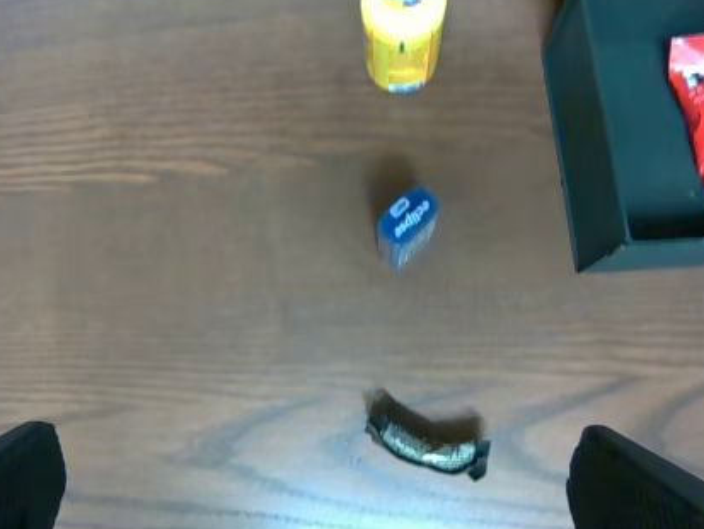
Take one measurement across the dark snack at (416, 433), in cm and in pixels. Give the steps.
Physical span ~ 7.9 cm
Opposite edges: (368, 420), (488, 452)
Span in the image = sqrt((488 - 368)**2 + (452 - 420)**2) = 124 px
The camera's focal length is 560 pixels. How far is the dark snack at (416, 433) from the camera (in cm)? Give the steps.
Depth = focal length * physical span / span in the image = 560 * 7.9 / 124 = 35.7 cm
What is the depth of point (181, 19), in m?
0.490
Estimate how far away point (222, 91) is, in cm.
46.8
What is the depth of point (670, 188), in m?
0.397
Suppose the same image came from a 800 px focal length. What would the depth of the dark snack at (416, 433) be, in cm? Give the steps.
Depth = focal length * physical span / span in the image = 800 * 7.9 / 124 = 51.0 cm
